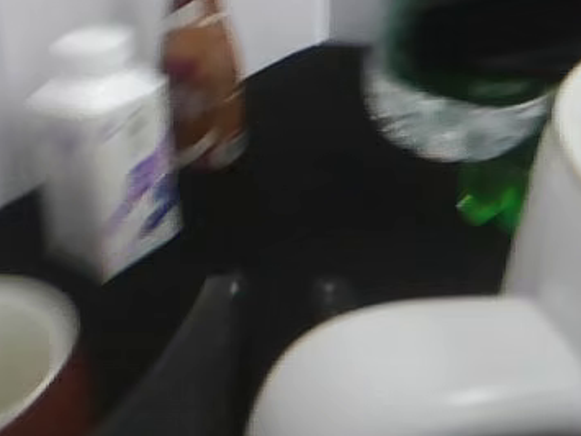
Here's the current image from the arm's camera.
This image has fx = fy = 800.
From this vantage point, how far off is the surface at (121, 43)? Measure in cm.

Approximately 42.4 centimetres

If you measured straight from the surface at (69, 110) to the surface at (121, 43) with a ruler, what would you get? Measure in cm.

Approximately 5.6 centimetres

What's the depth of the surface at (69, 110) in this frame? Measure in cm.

Approximately 39.0 centimetres

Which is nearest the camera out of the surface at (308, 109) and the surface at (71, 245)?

The surface at (71, 245)

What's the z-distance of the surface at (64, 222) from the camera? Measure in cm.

Approximately 43.4 centimetres

